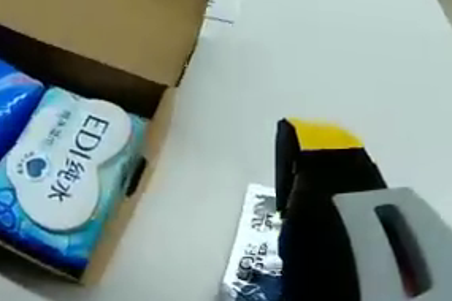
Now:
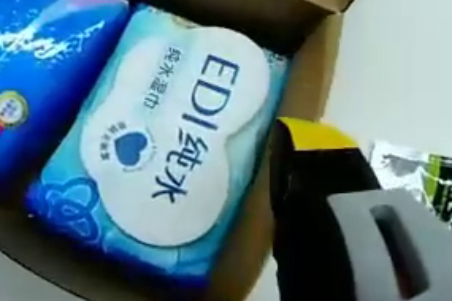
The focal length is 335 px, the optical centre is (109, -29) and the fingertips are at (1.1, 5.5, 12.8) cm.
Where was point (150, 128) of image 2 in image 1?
[48, 156]
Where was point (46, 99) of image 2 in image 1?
out of view
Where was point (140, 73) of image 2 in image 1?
[44, 125]
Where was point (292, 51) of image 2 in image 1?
[151, 114]
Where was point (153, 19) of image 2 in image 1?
[57, 94]
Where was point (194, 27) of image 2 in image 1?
[80, 99]
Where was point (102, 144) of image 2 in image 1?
[18, 164]
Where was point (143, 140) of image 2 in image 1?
[43, 163]
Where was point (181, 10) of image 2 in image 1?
[76, 88]
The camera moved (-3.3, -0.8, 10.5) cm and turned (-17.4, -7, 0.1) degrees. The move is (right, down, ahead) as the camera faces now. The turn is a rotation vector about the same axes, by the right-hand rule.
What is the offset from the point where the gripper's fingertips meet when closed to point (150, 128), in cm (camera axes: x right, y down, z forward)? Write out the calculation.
Match in image 1: (48, 156)
Lens distortion: too large to triangulate
Estimated depth ~ 13.7 cm
Right of the camera ~ 1.8 cm
Down from the camera ~ 7.0 cm
Offset = (right, down, depth) - fingertips = (1.8, 7.0, 13.7) - (1.1, 5.5, 12.8) = (0.7, 1.5, 0.9) cm
Between the fingers? maybe
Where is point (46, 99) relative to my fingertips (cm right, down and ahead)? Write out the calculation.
Match in image 1: out of view, so can't triangulate
Estimated depth ~ 15.7 cm
Right of the camera ~ -3.1 cm
Down from the camera ~ 6.4 cm
Offset = (right, down, depth) - fingertips = (-3.1, 6.4, 15.7) - (1.1, 5.5, 12.8) = (-4.2, 0.9, 2.9) cm
Between the fingers? no
